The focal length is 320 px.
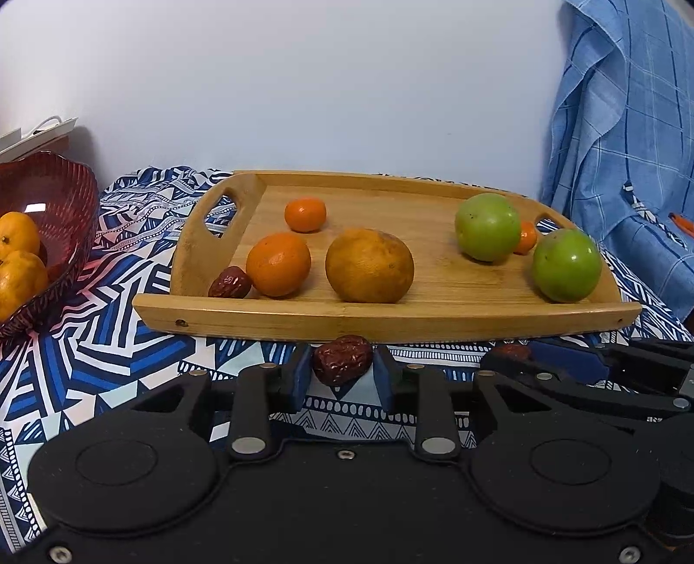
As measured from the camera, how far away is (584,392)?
0.088 m

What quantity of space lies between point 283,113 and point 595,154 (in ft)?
1.912

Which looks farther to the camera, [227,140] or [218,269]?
[227,140]

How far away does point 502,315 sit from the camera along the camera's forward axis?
173 millimetres

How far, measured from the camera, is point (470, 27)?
0.418m

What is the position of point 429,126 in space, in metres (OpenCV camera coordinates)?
(0.151, -0.264, 0.525)

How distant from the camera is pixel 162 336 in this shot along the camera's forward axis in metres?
0.174

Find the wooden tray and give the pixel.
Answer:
(390, 314)

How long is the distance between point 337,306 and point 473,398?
94 mm

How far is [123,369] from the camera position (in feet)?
0.497

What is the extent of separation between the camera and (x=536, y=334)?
18.9 cm

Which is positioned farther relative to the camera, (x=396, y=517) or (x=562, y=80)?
(x=562, y=80)

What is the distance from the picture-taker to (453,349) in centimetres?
18.3

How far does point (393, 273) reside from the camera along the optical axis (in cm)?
17.1

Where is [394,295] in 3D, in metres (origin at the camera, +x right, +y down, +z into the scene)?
(0.027, 0.012, 0.178)

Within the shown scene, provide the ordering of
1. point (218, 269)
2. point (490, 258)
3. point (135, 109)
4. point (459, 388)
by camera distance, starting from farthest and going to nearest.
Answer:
point (135, 109) > point (490, 258) > point (218, 269) > point (459, 388)

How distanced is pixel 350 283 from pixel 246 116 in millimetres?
433

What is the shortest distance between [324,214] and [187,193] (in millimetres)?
231
